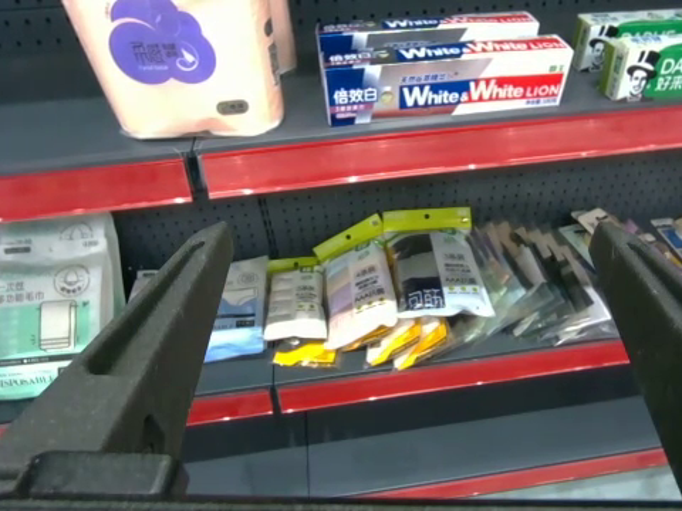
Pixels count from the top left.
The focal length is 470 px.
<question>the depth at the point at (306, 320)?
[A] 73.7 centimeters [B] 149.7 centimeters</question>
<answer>[A] 73.7 centimeters</answer>
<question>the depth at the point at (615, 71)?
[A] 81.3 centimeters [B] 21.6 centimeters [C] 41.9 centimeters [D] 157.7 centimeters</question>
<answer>[C] 41.9 centimeters</answer>
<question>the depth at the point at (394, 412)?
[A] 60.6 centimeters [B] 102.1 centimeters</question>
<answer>[B] 102.1 centimeters</answer>
